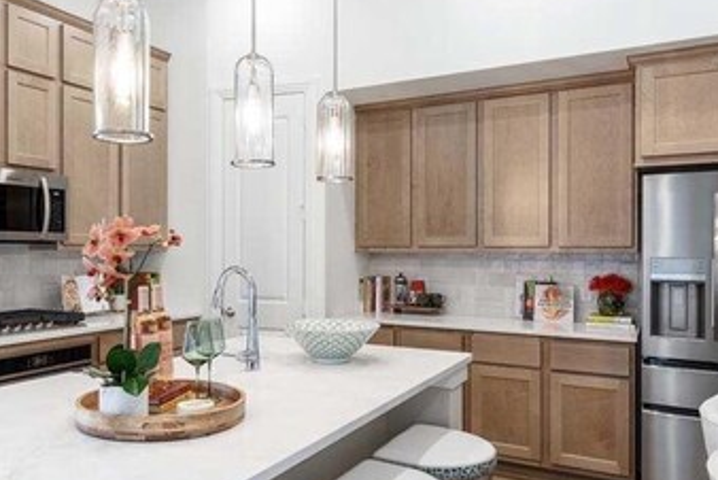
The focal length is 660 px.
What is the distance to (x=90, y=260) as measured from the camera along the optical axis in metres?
1.57

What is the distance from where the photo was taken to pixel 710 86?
3443 mm

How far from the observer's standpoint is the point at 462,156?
4.42 metres

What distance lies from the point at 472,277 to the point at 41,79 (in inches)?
119

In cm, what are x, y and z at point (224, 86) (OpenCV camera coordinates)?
(-93, -105, 444)

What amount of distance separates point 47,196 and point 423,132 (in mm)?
2421

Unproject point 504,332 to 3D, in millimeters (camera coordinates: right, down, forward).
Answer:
(820, 535, 3918)

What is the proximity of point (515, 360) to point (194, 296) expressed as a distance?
7.12ft

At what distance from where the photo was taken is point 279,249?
4326mm

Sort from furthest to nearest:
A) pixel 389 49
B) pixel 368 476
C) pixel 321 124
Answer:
pixel 389 49, pixel 321 124, pixel 368 476

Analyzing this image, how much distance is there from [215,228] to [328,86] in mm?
1217

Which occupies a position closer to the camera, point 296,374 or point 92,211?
point 296,374

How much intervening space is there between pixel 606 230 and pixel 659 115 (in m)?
0.75

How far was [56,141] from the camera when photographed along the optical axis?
3.70 m

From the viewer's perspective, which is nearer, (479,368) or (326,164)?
(326,164)

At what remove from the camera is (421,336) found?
13.6 ft

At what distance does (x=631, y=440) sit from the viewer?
362 cm

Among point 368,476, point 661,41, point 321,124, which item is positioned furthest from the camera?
point 661,41

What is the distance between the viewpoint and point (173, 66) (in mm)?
4637

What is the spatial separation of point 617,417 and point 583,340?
427 millimetres

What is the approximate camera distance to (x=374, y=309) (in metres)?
4.72

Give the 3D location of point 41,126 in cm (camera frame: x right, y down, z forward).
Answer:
(-182, -65, 361)

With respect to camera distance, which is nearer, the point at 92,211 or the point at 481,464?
the point at 481,464
